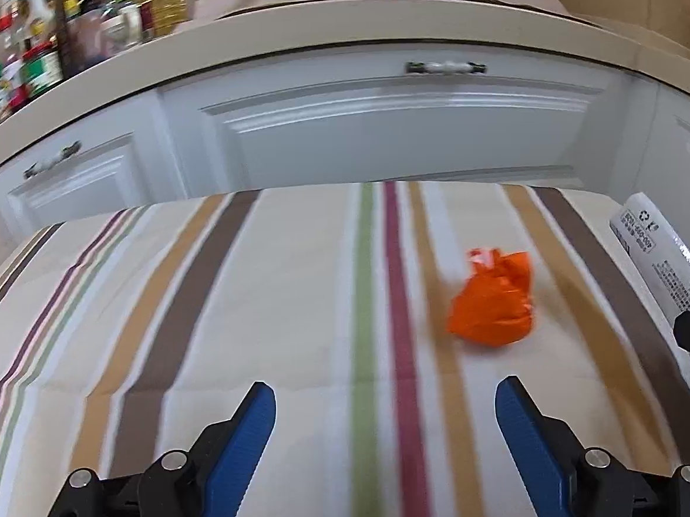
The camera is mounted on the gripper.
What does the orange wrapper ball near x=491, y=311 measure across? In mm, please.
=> 35mm
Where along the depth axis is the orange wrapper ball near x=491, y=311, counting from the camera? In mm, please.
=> 162mm
